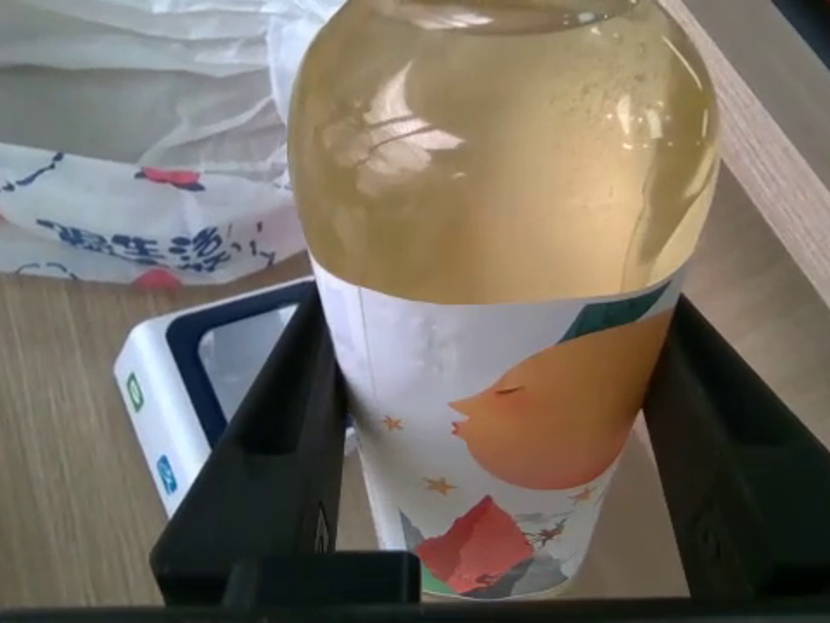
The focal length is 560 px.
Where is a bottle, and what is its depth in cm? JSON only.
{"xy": [505, 163], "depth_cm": 7.2}
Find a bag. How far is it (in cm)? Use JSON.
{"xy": [87, 111], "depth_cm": 37.1}
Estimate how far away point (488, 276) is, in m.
0.074
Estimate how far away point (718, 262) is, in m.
0.409
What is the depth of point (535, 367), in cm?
8.3
